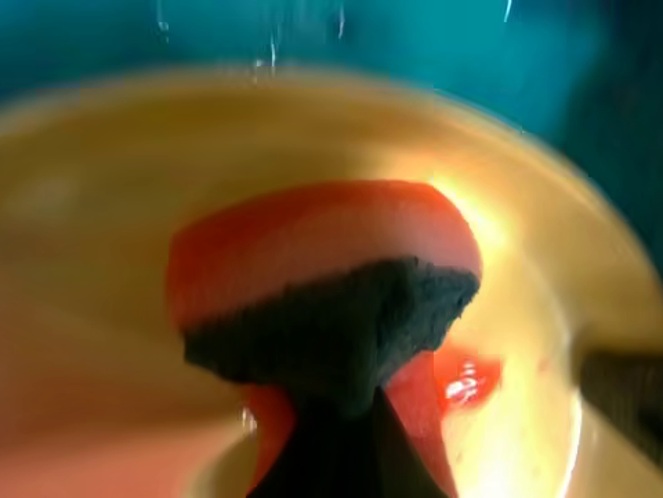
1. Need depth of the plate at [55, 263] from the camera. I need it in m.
0.081 metres
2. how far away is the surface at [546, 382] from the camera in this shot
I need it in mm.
108 millimetres
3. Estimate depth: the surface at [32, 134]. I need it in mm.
72 millimetres
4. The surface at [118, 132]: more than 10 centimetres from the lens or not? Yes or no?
No
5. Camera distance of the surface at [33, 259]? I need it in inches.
3.1 inches
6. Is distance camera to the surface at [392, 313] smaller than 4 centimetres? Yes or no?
No
